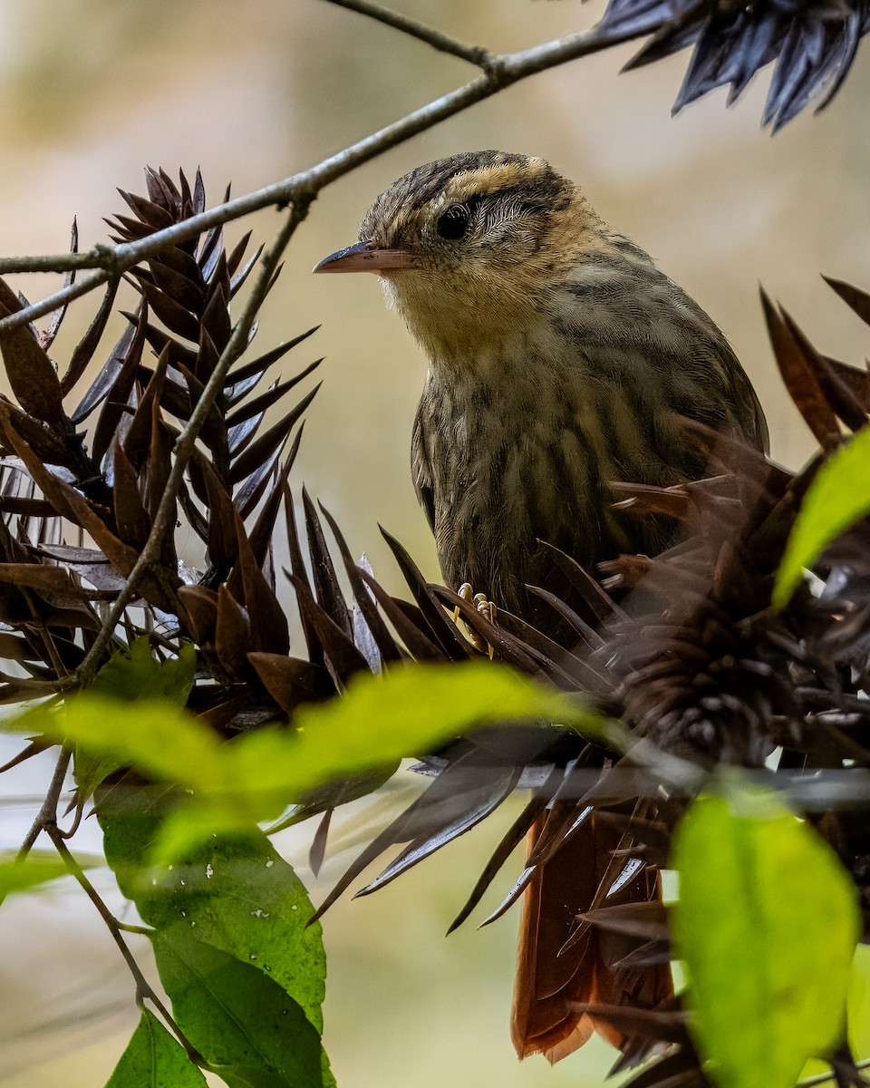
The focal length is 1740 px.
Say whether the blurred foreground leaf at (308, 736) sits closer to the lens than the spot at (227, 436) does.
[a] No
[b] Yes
b

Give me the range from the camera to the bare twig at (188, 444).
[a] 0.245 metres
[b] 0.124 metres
a

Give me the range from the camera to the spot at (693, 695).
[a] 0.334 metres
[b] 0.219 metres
b

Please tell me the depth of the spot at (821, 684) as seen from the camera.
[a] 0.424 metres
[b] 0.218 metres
b

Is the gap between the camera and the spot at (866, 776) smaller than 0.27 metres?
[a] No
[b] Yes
b

